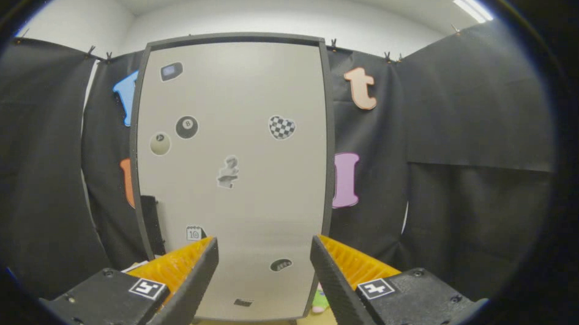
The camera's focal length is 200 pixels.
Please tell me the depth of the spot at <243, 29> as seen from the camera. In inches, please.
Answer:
about 39.0 inches
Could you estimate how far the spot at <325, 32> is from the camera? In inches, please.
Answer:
about 42.7 inches
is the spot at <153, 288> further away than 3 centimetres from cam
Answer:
yes
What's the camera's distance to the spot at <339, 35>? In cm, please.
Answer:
about 110.1 centimetres
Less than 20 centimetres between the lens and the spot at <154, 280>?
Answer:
yes
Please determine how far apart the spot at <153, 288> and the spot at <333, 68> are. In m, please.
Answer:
about 0.997 metres
